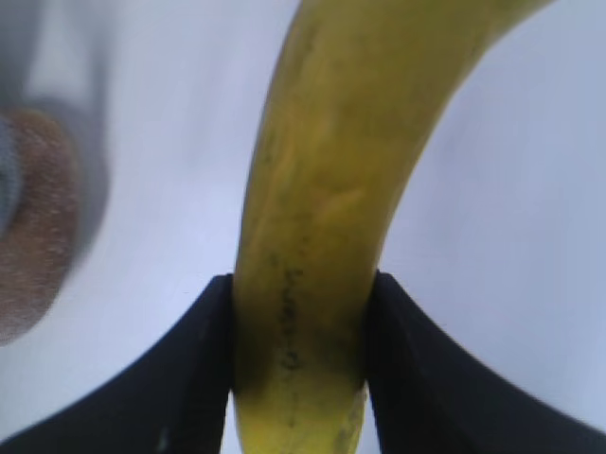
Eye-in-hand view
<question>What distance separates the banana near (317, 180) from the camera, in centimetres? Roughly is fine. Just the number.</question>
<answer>9</answer>
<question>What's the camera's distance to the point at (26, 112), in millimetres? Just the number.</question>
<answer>253</answer>
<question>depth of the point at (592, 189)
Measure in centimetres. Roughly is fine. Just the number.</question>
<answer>28</answer>
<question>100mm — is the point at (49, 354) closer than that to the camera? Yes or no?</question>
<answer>No.</answer>
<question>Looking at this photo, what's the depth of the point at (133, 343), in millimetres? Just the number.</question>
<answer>284</answer>
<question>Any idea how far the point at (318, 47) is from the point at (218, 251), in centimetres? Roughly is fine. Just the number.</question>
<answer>21</answer>
